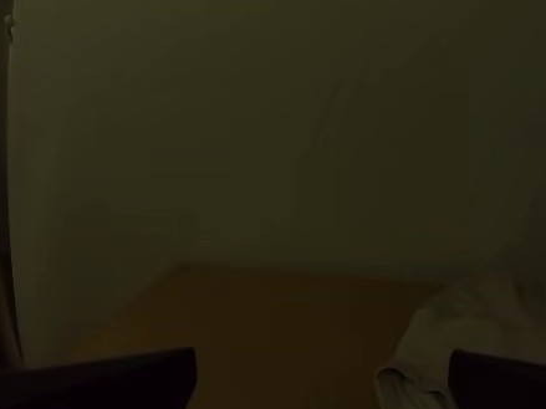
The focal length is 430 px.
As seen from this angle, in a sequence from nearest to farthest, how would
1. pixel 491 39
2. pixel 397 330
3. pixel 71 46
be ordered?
pixel 397 330 → pixel 491 39 → pixel 71 46

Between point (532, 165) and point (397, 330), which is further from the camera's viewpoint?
point (532, 165)

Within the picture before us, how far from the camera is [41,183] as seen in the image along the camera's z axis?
0.651 m

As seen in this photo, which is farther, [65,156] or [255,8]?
[65,156]

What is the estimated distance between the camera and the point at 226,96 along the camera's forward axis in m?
0.566

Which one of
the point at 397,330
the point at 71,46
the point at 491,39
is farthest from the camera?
the point at 71,46

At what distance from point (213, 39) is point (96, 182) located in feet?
0.909

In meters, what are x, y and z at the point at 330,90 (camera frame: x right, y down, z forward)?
(0.071, -0.149, 0.540)

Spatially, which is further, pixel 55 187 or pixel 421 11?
pixel 55 187

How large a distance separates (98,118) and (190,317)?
0.357m

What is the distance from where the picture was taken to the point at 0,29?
61.8 centimetres

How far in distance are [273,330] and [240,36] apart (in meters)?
0.378

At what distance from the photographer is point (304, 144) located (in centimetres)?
56.1

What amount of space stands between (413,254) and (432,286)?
6.1 centimetres

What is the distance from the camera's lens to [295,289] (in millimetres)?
497

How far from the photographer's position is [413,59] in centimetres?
51.1

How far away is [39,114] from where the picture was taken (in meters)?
0.628

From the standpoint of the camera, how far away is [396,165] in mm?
544

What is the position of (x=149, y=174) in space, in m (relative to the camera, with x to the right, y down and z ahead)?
(-0.179, -0.046, 0.609)

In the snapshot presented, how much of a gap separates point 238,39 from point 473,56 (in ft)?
1.012

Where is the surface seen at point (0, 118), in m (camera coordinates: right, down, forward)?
(-0.490, -0.165, 0.649)

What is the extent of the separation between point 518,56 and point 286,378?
488 mm

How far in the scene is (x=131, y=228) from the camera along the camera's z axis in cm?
63.4
